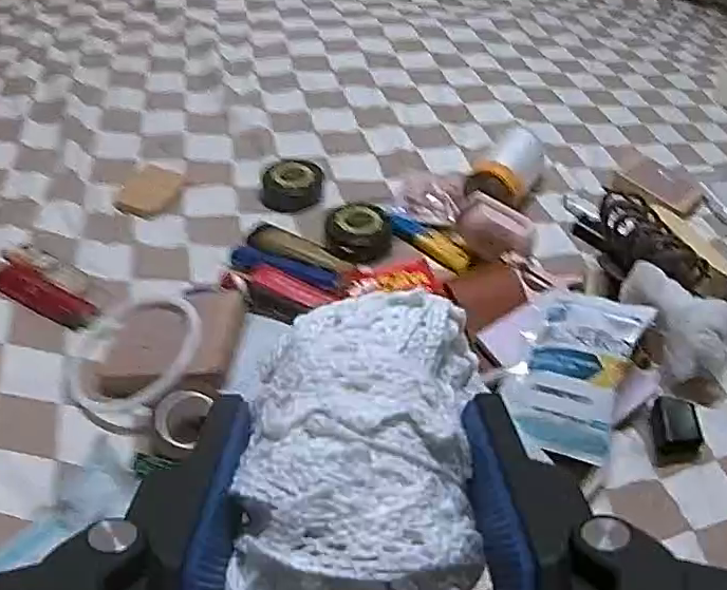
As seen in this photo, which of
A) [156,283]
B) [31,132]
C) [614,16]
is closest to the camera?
[156,283]

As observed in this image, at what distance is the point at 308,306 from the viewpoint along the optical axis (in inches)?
14.24

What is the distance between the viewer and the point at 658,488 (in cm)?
31.4

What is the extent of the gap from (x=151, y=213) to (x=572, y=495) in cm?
42.1

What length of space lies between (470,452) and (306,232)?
36.6 cm

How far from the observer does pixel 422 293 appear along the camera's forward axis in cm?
12.8

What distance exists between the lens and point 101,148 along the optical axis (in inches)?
20.14

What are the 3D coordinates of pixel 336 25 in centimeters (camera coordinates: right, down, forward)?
(-3.2, -32.1, 73.1)

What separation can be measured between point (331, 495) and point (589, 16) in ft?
3.123

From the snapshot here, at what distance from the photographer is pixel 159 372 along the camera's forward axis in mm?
321

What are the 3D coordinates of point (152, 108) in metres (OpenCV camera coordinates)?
(-0.196, -0.172, 0.563)

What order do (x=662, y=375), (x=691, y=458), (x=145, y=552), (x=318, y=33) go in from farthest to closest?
(x=318, y=33) > (x=662, y=375) > (x=691, y=458) > (x=145, y=552)

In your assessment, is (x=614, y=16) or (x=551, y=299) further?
(x=614, y=16)

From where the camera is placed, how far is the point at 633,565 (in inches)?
2.81

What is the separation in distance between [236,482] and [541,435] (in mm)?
253

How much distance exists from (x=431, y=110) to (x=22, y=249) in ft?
1.272

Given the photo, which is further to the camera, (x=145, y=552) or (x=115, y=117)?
(x=115, y=117)

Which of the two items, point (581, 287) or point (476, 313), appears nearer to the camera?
point (476, 313)

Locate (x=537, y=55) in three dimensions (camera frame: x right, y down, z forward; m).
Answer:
(0.213, -0.288, 0.731)

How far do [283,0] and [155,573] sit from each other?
32.59 inches

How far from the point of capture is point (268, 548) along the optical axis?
9.2 cm

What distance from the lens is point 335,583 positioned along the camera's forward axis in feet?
0.288

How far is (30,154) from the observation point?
48.7 cm
